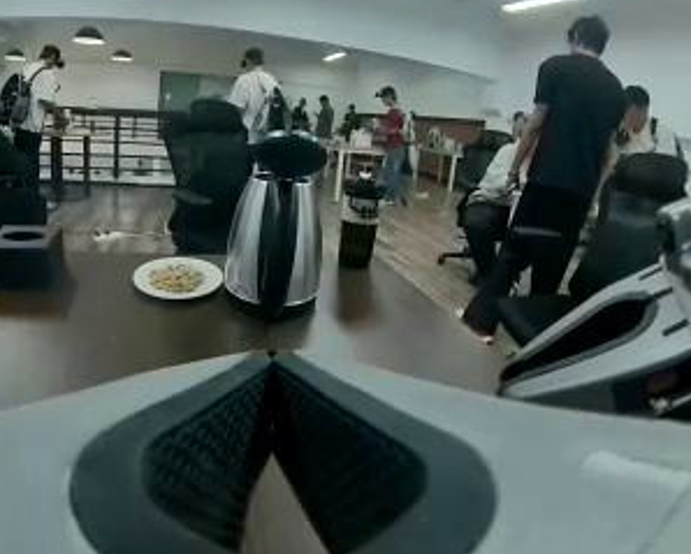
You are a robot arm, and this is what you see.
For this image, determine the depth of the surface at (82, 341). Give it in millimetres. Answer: 379mm.
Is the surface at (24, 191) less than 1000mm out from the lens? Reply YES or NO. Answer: NO.
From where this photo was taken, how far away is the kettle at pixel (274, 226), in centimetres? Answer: 42.6cm.
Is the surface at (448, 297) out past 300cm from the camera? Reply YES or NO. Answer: NO.
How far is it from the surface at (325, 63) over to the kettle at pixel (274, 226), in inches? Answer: 213.7in.
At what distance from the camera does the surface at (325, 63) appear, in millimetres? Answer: 4785mm.
